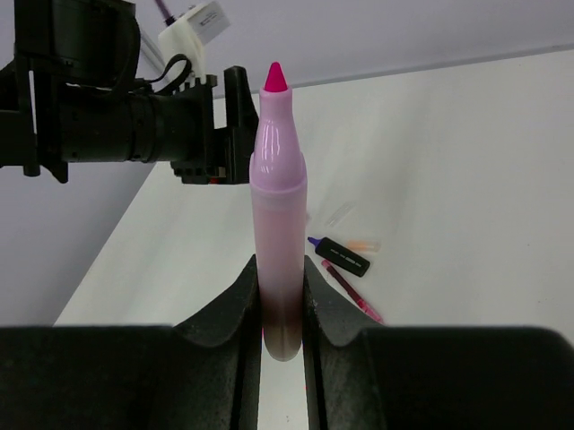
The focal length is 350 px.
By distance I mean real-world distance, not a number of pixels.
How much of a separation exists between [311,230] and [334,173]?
0.11m

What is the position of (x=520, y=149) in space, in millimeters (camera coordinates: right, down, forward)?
(299, -85, 440)

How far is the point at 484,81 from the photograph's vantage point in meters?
0.53

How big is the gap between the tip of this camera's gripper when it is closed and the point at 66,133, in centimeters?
18.6

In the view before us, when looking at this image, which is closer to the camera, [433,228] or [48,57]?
[48,57]

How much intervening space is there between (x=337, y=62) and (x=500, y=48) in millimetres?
280

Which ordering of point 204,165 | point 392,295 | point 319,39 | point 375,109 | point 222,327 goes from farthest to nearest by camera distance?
point 319,39, point 375,109, point 392,295, point 204,165, point 222,327

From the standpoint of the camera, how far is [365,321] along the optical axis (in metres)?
0.08

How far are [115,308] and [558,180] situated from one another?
0.69 metres

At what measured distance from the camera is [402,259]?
43.1cm

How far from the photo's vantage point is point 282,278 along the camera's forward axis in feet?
0.34

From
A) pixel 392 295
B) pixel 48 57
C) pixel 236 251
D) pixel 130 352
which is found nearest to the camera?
pixel 130 352

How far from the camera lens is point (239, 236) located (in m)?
0.58

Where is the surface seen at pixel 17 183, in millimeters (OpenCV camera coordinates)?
(-509, -62, 659)

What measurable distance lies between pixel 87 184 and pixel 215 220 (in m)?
0.35

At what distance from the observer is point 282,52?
0.72m

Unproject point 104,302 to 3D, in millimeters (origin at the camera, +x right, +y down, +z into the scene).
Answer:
(-334, 160, 642)

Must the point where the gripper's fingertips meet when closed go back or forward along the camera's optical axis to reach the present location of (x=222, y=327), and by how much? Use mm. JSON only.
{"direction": "back", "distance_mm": 72}

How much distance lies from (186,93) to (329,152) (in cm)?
32.8

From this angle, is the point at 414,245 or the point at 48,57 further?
the point at 414,245

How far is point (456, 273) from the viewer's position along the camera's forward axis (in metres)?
0.39

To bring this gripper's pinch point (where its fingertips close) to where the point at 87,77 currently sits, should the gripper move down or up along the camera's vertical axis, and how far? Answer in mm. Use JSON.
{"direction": "up", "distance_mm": 112}

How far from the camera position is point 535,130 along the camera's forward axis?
1.463ft

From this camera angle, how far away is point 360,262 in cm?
44.2

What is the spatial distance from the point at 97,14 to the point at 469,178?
1.416 ft

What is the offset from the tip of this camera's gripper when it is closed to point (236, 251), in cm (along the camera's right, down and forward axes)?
(-7.7, 3.6, 41.3)

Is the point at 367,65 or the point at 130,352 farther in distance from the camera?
the point at 367,65
